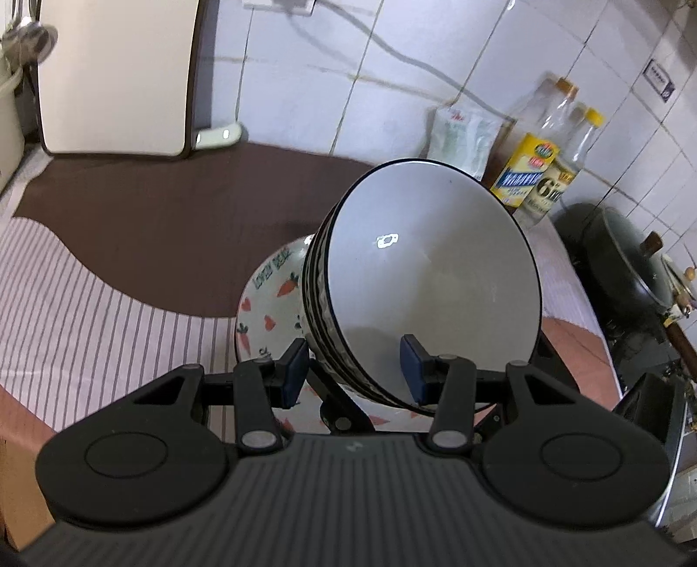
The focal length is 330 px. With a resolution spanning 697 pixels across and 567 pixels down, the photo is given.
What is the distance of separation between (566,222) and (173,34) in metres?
0.79

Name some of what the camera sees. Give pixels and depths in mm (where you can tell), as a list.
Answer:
- white packet (462,140): 420 mm
- dark lidded pot (627,257)
- cutting board (118,74): 270 mm
- brown mat (174,227): 310 mm

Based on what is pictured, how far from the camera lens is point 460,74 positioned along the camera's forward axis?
1.199ft

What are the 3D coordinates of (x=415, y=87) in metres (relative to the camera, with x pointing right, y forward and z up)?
(0.093, 0.386, 0.251)

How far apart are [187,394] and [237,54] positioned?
0.41 meters

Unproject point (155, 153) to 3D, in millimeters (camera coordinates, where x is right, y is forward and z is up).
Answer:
(-256, 359, 158)

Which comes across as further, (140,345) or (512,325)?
(140,345)

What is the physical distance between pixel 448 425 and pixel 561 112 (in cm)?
48.6

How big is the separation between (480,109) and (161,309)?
475 mm

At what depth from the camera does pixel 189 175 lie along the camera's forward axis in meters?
0.36

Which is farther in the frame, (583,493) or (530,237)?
(530,237)

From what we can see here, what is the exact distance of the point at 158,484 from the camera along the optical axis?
4.2 cm

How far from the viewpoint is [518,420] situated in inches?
2.43

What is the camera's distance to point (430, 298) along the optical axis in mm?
194

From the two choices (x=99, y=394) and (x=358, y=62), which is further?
(x=358, y=62)

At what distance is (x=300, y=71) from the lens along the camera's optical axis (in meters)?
0.36

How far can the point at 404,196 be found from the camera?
178 millimetres

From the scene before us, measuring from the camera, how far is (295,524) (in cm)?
3.9
